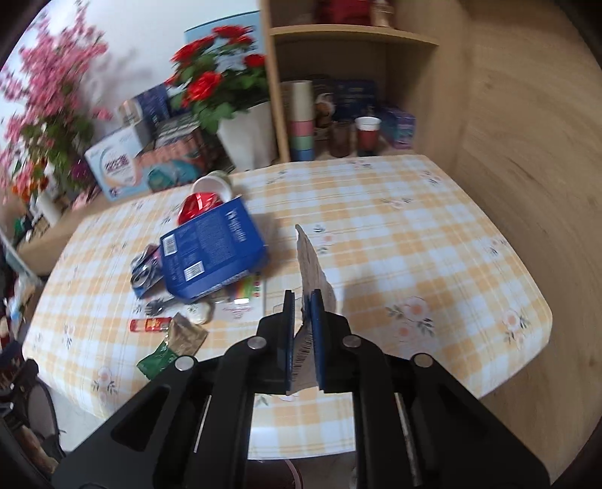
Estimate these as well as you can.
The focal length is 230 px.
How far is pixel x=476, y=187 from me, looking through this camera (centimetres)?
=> Depth: 51.7cm.
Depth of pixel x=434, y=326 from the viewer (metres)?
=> Its depth is about 0.250m.
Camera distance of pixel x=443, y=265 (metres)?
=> The camera is 0.315m from pixel x=443, y=265.
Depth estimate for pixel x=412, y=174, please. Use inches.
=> About 19.9in from the camera.
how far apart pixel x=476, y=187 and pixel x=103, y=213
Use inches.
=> Around 46.2in.
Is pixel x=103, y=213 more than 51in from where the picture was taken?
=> no
